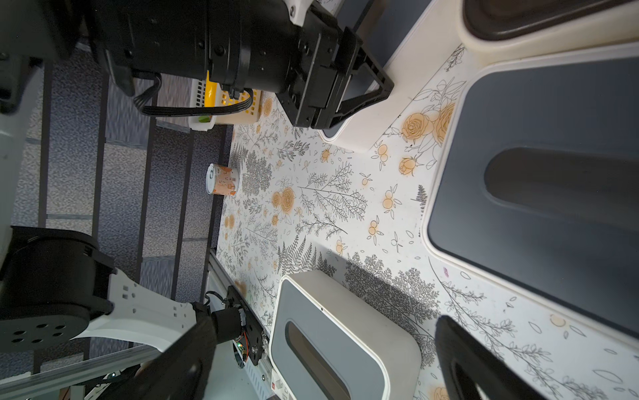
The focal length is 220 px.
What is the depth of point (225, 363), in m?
0.59
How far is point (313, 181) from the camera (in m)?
0.37
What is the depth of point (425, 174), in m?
0.23
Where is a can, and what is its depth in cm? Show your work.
Pixel: (223, 180)
Edge pixels: (206, 178), (239, 182)
Apparent size = √((239 − 206)² + (182 − 178)²) = 33 px
True size ≈ 8.7 cm
Distance = focal length × true size / apparent size = 220 × 8.7 / 33 = 58.0 cm
